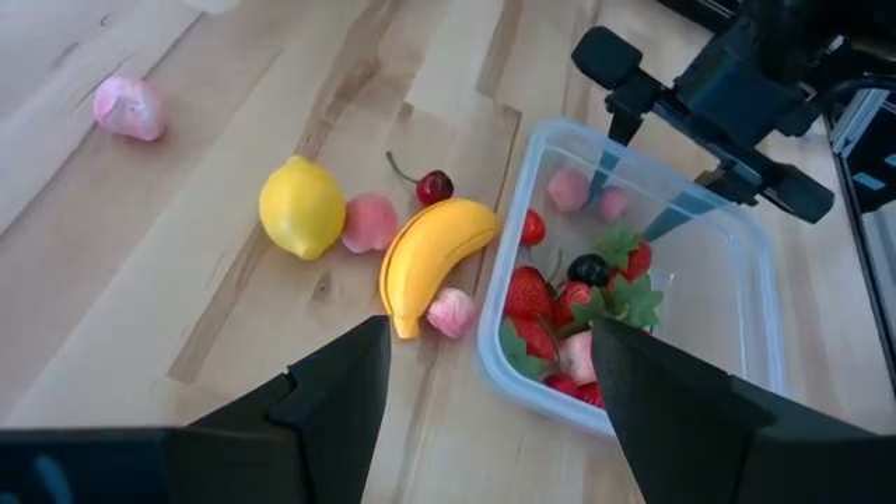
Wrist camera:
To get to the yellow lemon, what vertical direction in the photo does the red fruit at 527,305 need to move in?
up

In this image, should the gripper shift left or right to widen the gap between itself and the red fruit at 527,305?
left

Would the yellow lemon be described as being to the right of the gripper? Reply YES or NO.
NO.

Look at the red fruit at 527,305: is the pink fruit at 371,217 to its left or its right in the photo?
left

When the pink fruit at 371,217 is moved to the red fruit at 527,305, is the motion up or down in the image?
down

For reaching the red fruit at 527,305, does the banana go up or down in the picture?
down

